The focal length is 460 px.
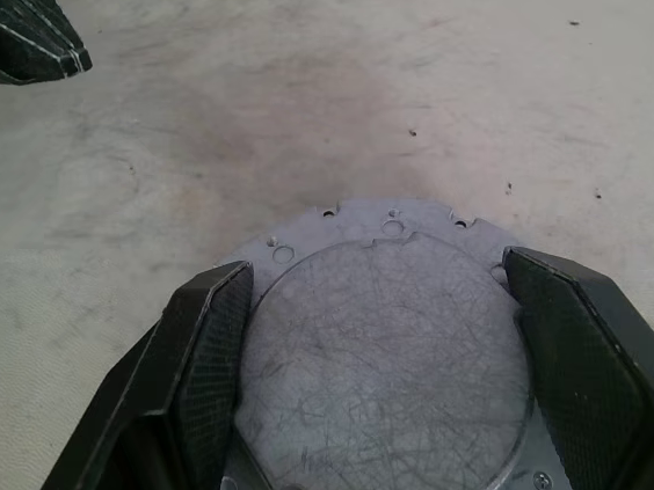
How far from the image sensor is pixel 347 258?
3.92 inches

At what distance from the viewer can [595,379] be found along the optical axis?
2.58 inches

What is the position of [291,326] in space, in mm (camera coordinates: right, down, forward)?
(-7, 16, 91)

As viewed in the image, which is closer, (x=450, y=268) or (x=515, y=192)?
(x=450, y=268)

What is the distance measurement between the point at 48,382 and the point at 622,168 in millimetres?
205

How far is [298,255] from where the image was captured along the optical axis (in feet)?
0.342

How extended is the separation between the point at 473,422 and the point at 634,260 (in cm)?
9.7

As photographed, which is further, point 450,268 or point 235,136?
point 235,136

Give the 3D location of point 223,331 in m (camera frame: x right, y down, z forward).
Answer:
(-0.018, 0.015, 0.080)

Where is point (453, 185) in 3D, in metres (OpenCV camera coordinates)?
(0.047, -0.022, 0.169)

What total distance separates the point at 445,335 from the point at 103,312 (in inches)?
4.60

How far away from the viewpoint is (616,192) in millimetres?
155

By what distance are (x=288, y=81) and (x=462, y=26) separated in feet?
0.314

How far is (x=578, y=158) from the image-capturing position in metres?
0.168

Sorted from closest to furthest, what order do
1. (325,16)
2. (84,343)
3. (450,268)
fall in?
(450,268)
(84,343)
(325,16)

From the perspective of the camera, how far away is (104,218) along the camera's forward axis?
0.179 meters

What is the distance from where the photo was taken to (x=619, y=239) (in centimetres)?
14.4

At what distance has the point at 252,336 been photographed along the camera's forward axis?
9.2 centimetres

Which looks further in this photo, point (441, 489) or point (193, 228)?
point (193, 228)

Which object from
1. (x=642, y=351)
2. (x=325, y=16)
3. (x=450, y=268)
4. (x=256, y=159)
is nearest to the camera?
(x=642, y=351)

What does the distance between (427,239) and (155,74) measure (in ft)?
0.646

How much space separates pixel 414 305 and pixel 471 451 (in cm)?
2.8

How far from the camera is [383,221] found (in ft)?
0.353
